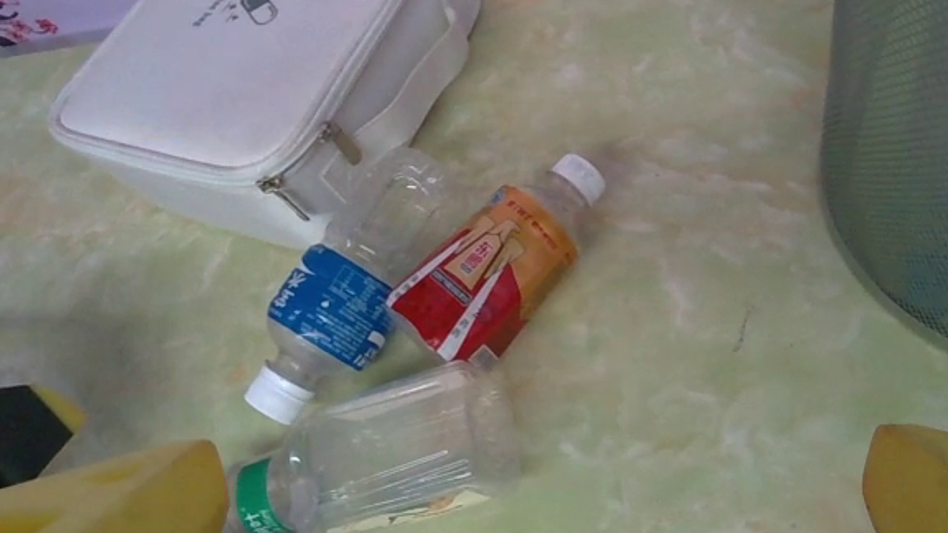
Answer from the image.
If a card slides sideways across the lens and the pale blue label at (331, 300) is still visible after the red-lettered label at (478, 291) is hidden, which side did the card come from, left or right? right
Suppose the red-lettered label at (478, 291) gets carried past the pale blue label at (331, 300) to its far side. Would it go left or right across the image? left
